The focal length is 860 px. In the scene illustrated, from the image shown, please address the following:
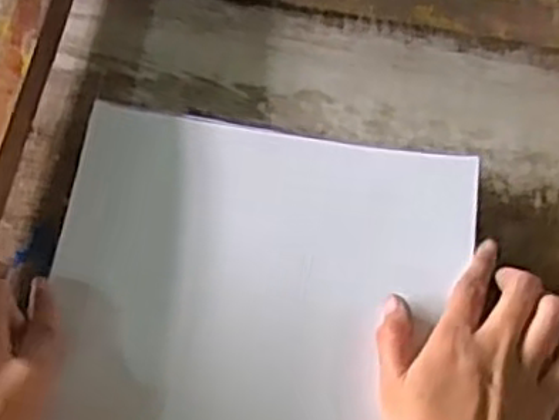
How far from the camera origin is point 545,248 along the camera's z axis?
1.632 feet

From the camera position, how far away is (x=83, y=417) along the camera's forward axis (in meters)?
0.397

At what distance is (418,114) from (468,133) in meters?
0.032

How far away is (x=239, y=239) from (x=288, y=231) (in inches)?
1.06

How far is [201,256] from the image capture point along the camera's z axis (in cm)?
45.3

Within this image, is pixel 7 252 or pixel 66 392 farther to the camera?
pixel 7 252

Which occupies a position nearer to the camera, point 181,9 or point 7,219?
point 7,219

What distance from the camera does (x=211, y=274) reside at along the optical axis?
0.449 metres

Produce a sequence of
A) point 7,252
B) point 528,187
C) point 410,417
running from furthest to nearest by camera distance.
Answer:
point 528,187 → point 7,252 → point 410,417

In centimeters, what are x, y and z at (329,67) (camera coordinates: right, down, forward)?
(3.1, -8.9, 55.8)

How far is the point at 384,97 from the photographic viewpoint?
0.553m

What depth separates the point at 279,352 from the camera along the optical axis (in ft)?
1.402

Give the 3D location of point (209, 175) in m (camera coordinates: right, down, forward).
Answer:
(-0.039, -0.019, 0.479)

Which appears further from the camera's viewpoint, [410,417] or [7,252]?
[7,252]

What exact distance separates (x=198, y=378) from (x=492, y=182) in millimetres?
219

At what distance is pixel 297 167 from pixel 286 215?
1.26 inches

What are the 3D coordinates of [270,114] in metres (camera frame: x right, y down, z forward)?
(-0.006, -0.057, 0.533)

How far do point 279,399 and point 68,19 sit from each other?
0.932 ft

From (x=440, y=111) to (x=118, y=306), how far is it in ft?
0.801

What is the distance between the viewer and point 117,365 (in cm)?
41.3

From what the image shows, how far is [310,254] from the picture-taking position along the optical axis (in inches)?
18.10

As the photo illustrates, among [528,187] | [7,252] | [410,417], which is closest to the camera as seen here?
[410,417]

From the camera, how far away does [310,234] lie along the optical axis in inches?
18.36
